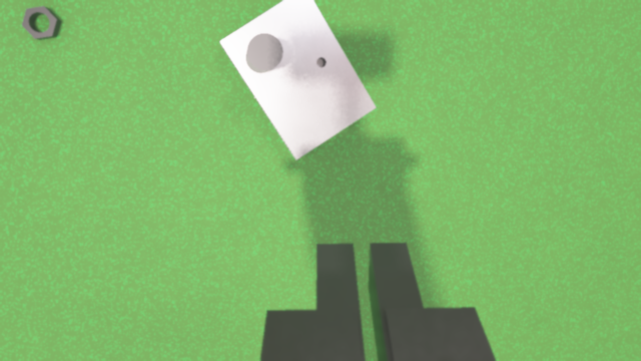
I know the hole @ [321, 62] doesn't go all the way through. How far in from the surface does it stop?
1.3 cm
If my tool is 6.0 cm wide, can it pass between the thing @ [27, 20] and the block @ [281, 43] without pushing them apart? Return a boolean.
True
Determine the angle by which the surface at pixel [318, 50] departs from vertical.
90°
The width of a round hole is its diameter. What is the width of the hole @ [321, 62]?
0.7 cm
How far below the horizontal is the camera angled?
77°
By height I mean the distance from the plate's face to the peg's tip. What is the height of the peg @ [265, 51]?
5.8 cm
